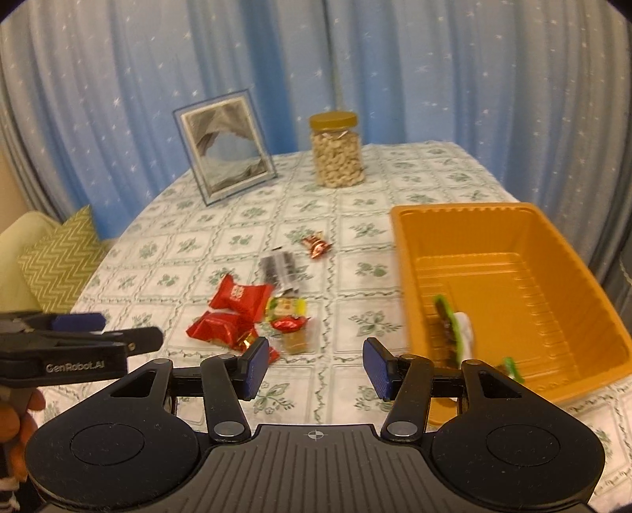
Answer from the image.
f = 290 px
Query: camera to pixel (406, 335) distance pls
Answer in millimeters.
Result: 283 mm
Query: camera to pixel (467, 385) distance pls
Answer in millimeters.
Result: 72 mm
Query: camera to pixel (482, 110) distance pls
Answer in millimeters.
Result: 707 mm
Query: camera to pixel (281, 365) distance pls
Answer in millimeters.
Result: 281 mm
Query: camera to pixel (320, 126) distance pls
Answer in millimeters.
Result: 496 mm
